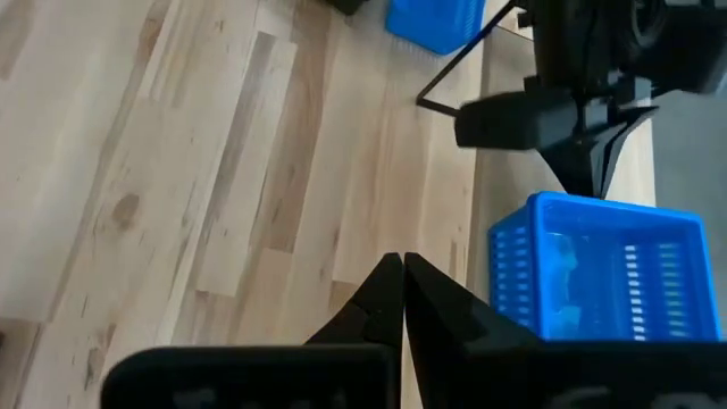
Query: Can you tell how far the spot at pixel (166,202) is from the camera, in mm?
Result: 339mm
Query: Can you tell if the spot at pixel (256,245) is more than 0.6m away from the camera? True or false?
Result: False
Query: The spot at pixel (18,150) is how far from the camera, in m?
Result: 0.306m
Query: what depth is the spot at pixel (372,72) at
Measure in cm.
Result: 44.1cm
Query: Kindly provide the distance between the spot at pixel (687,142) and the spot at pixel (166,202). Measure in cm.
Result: 253.6cm
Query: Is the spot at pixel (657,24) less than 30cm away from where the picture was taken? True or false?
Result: True
